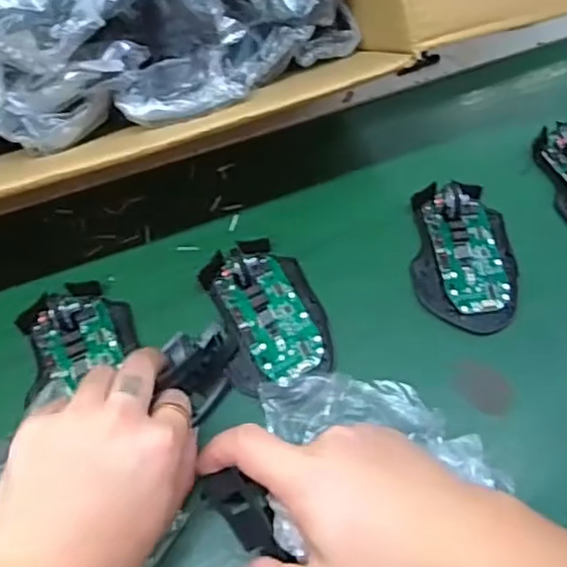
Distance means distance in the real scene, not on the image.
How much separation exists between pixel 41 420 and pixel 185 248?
17.3 centimetres

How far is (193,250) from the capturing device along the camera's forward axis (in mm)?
476

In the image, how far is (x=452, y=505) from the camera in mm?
318

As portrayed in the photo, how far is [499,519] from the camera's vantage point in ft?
1.03

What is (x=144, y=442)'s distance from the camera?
332mm

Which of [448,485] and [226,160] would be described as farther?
[226,160]

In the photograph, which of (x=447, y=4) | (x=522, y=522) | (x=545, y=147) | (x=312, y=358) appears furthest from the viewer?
(x=545, y=147)

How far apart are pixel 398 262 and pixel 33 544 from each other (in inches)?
10.98

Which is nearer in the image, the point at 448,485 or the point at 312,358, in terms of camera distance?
the point at 448,485

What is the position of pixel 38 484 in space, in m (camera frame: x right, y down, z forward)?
(-0.111, 0.088, 0.318)

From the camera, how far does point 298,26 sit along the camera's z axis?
0.41 metres

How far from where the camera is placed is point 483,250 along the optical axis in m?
0.45

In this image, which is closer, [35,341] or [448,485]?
[448,485]

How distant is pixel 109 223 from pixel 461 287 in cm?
26.8

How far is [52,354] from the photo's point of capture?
0.44 metres

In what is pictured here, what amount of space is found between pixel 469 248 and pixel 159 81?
0.25 m

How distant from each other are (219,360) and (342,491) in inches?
5.47

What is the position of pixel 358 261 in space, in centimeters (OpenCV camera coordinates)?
(5.7, -1.9, 46.6)

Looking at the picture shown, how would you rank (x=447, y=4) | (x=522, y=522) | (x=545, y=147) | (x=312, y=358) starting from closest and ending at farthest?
(x=522, y=522) → (x=447, y=4) → (x=312, y=358) → (x=545, y=147)

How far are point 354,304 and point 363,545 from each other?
17.5 cm

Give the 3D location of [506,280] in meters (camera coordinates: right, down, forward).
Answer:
(0.159, -0.004, 0.439)

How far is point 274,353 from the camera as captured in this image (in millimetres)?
430

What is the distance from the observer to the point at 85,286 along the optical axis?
45.6 cm
